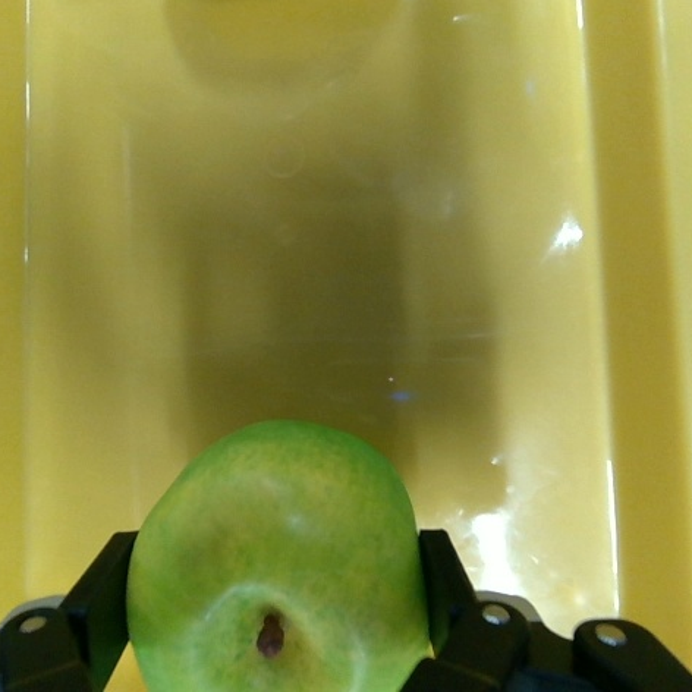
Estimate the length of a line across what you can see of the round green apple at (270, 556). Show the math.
True span ≈ 6.8 cm
Edge pixels: (132, 556), (418, 556)
Span in pixels = 418 - 132 = 286 px
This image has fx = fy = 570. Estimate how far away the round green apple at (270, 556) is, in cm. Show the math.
Distance = focal length × true span / span in pixels = 570 × 6.8 / 286 = 13.6 cm
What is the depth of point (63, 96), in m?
0.227
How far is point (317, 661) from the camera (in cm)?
12.6
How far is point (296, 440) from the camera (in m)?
0.138
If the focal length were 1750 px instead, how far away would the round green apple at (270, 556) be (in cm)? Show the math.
Distance = focal length × true span / span in pixels = 1750 × 6.8 / 286 = 41.6 cm
